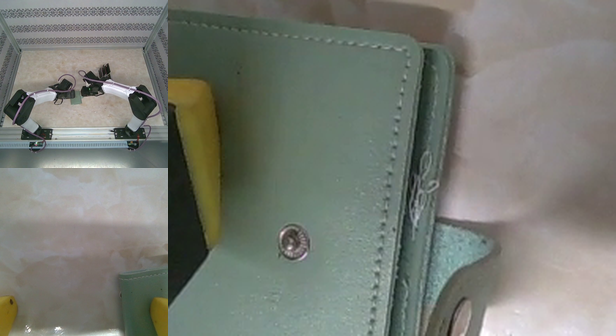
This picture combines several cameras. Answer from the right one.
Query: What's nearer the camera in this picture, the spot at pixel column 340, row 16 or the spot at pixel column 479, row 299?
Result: The spot at pixel column 479, row 299.
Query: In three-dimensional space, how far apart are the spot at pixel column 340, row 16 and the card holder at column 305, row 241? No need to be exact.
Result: Approx. 56 mm.
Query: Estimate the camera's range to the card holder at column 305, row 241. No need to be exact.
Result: Approx. 151 mm.
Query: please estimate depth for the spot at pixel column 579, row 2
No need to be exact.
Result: Approx. 132 mm.
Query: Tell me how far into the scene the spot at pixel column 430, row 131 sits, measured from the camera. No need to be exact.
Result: Approx. 143 mm.
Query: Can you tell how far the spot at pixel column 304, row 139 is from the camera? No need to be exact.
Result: Approx. 150 mm.
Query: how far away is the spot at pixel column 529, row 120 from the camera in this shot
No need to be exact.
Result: Approx. 139 mm.
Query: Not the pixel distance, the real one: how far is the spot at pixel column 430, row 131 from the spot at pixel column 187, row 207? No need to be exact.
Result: Approx. 55 mm.
